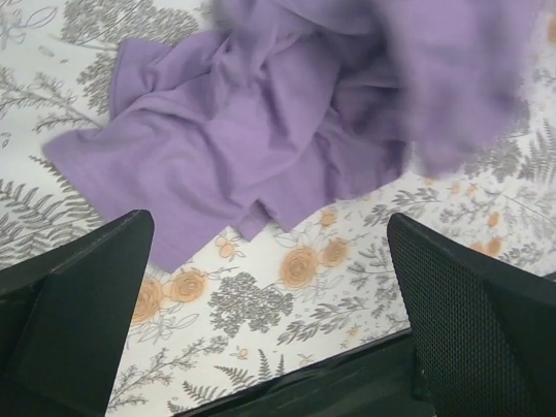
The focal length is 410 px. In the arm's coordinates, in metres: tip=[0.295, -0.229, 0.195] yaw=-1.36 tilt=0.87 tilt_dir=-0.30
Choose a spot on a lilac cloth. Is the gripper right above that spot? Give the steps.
Lilac cloth: pixel (375, 40)
Where the gripper would land: (152, 168)
Gap right in the image ≈ 0.153 m
Gap up in the image ≈ 0.093 m
Image right, in the arm's axes = (cos(yaw), sin(yaw)) = (cos(-1.36), sin(-1.36)) = (0.209, -0.978)
Image up, in the arm's axes = (-sin(yaw), cos(yaw)) = (0.978, 0.209)
Move = gap right × image right + gap up × image up = 0.153 × (0.209, -0.978) + 0.093 × (0.978, 0.209) = (0.123, -0.130) m
Goal = tip + move = (0.295, -0.229) + (0.123, -0.130) = (0.418, -0.359) m
Length of the move = √(0.123² + (-0.130)²) = 0.179 m
Lined up (within 0.02 m)? 0.179 ≥ 0.02, so no
